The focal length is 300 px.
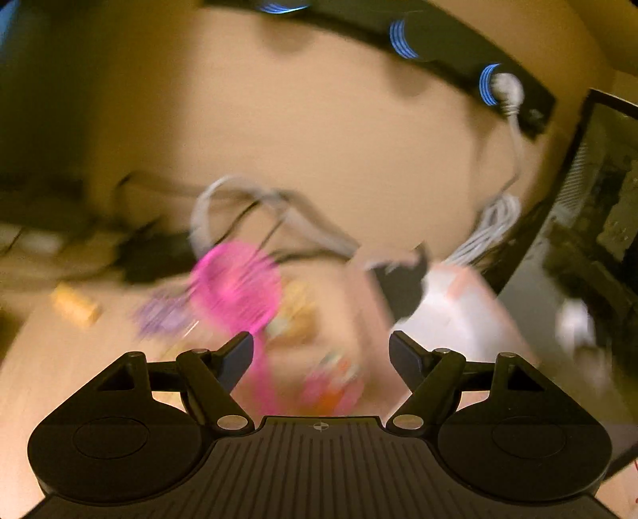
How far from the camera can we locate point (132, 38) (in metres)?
0.200

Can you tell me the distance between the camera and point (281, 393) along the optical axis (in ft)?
0.784

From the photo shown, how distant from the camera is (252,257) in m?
0.269

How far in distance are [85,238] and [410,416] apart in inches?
15.92

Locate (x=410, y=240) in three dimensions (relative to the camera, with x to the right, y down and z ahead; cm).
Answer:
(12.9, -3.4, 41.8)

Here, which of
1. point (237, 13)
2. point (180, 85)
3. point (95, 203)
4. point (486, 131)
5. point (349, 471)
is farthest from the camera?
point (486, 131)

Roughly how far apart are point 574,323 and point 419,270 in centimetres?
22.6

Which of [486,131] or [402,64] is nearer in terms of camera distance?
[402,64]

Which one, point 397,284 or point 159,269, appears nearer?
point 159,269

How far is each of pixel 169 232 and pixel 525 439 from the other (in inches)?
14.03

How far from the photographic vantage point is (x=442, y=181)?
372 millimetres

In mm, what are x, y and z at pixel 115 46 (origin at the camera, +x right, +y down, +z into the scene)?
(-219, -232, 199)

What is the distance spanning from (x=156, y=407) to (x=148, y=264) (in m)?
0.262

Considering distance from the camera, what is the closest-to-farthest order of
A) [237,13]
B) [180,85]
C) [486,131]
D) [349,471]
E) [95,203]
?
[349,471] < [237,13] < [180,85] < [95,203] < [486,131]

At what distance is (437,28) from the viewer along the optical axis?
23.7cm

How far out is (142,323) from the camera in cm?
24.6

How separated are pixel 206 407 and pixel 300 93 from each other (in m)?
0.306

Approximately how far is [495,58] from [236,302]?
407 mm

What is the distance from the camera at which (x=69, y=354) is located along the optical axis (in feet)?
0.605

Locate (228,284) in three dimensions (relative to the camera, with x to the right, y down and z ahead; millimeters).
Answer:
(-80, 19, 256)

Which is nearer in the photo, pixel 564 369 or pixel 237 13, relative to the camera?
pixel 237 13

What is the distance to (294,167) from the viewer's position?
13.02 inches

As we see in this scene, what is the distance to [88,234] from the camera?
301mm
